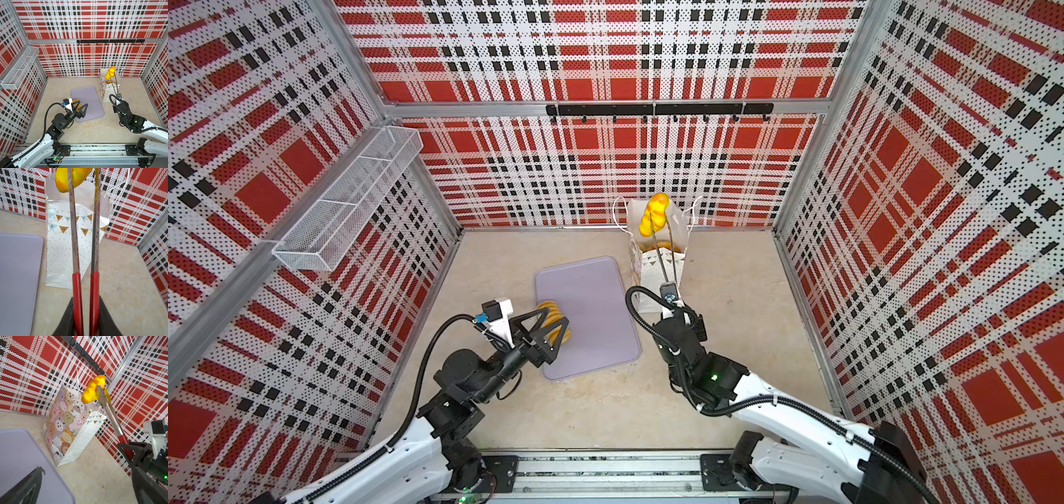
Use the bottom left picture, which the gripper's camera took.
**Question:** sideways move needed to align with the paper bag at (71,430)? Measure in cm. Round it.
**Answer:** To line the gripper up with the paper bag at (71,430), it needs to move 6 cm to the left.

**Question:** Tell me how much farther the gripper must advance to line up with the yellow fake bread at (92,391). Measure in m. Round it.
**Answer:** Counting only the direction the gripper points, the yellow fake bread at (92,391) is ahead of the jaw tips by 0.28 m.

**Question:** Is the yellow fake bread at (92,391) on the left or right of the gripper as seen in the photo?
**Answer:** In this image, the yellow fake bread at (92,391) sits on the gripper's right.

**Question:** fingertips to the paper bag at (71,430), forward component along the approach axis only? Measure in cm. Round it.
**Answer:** The forward distance from the fingertips along the approach axis to the paper bag at (71,430) is 25 cm.

